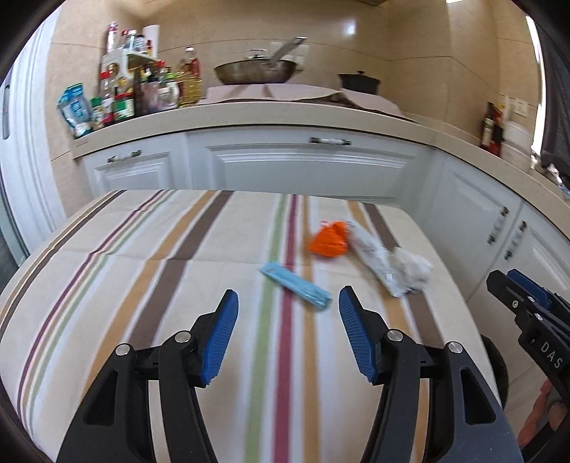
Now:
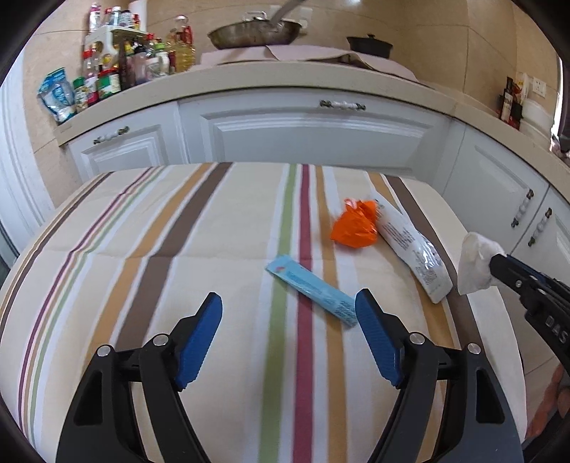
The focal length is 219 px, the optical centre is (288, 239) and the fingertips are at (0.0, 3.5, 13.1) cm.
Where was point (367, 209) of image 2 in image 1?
[338, 228]
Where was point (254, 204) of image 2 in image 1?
[252, 224]
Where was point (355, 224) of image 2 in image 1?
[327, 238]
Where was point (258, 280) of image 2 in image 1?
[252, 279]
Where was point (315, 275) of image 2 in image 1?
[298, 276]
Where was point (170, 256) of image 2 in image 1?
[184, 261]
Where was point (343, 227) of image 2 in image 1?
[318, 241]
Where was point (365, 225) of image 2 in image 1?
[335, 239]
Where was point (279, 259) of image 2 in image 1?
[270, 264]
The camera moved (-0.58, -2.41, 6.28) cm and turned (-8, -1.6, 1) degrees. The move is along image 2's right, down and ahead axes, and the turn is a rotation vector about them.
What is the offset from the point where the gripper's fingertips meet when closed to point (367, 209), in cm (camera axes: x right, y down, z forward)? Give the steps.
Match in image 1: (338, 228)
Lens distortion: too large to triangulate
Depth by eye ≈ 19.6 cm
Right of the camera ≈ 7.4 cm
Down from the camera ≈ -2.8 cm
From the fingertips = (right, down, depth) − fingertips = (7.4, -2.8, 19.6) − (0.0, 3.5, 13.1) = (7.4, -6.3, 6.5) cm
Between the fingers? no
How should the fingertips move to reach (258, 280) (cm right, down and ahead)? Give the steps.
Match in image 1: (252, 279)
Lens distortion: small
Corrected for the turn = (252, 279) rotated by (8, 1.6, -1) degrees = (259, 248)
Parallax in y = 248 − 280 = -32 px
Pixels from centre = 248 − 239 = 9 px
Depth = (focal length × move down − pixels from centre × move ahead) ÷ parallax = (219 × (-2.41) − 9 × 6.28) ÷ (-32) = (-527.79 − 56.52) ÷ (-32) = -584.31 ÷ (-32) = 18.3 cm
Right of the camera = (x − centre x) × depth ÷ focal length = (258 − 288) × 18.3 ÷ 219 = -2.5 cm
Down from the camera = (y − centre y) × depth ÷ focal length = (280 − 239) × 18.3 ÷ 219 = 3.4 cm
From the fingertips = (right, down, depth) − fingertips = (-2.5, 3.4, 18.3) − (0.0, 3.5, 13.1) = (-2.5, -0.1, 5.2) cm
Between the fingers? no
